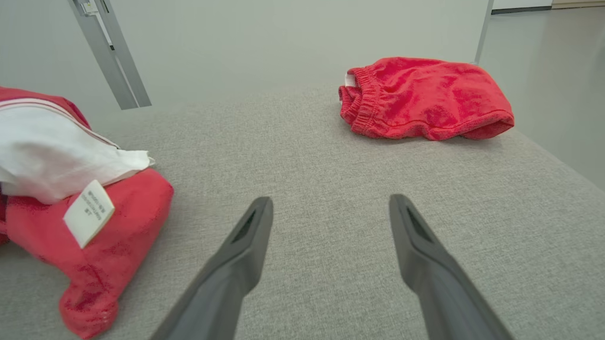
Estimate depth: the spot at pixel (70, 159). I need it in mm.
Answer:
Depth: 198mm.
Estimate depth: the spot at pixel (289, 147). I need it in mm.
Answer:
Depth: 312mm.
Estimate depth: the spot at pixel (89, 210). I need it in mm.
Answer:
Depth: 168mm.
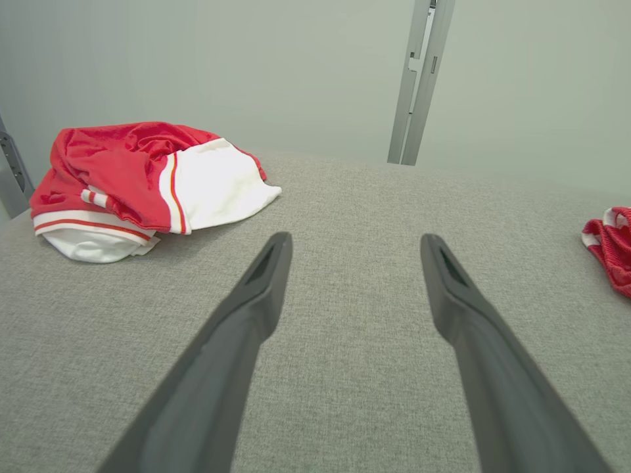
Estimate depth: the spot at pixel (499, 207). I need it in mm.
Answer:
Depth: 374mm.
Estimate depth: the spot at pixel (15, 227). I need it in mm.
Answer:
Depth: 317mm.
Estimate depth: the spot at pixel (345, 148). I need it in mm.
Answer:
Depth: 813mm.
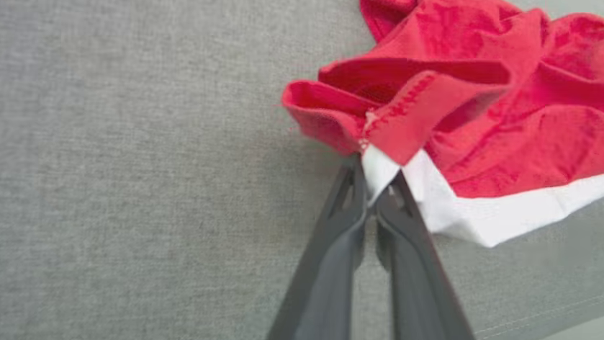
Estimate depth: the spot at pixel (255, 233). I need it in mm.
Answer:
Depth: 170mm.
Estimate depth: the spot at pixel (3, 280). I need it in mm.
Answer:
Depth: 138mm.
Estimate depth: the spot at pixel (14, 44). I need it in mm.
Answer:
Depth: 152mm.
